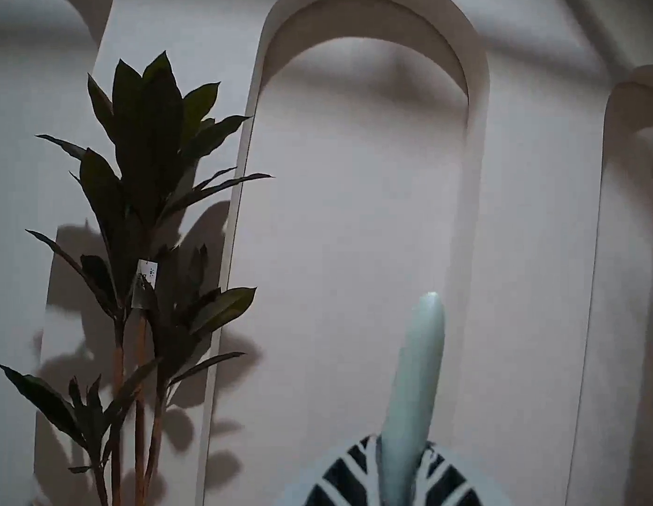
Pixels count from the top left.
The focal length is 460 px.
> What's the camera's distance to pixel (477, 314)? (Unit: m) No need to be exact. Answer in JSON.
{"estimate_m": 1.5}
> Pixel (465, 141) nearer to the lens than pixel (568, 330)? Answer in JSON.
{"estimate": false}
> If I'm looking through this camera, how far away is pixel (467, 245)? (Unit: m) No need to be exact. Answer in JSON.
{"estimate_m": 1.6}
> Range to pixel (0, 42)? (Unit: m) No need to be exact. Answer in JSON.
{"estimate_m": 1.6}
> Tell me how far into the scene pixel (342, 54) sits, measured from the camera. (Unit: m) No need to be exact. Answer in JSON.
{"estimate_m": 1.8}
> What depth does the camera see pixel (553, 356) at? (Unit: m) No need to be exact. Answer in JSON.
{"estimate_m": 1.5}
